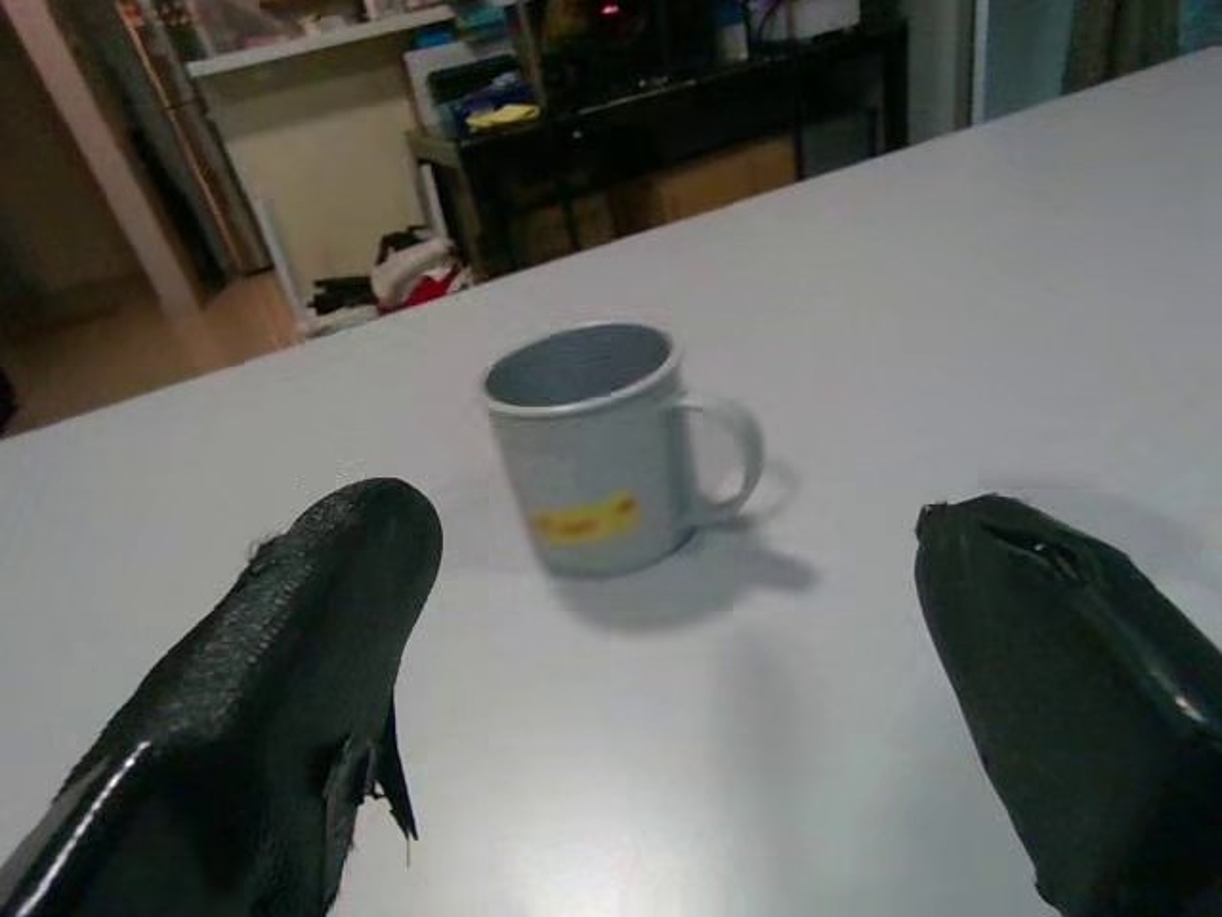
The width across the mug @ (594, 442) works out to 9.1 centimetres.
The distance from the camera to the mug @ (594, 442) is 28.5 centimetres.
